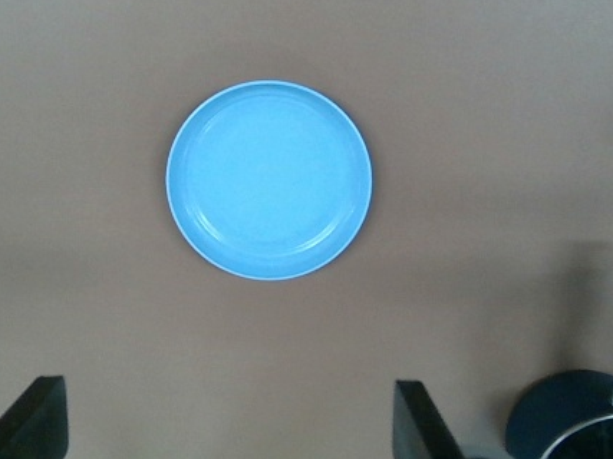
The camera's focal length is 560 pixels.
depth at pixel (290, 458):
67.1 centimeters.
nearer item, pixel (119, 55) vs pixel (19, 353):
Pixel (119, 55).
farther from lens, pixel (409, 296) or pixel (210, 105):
Pixel (409, 296).
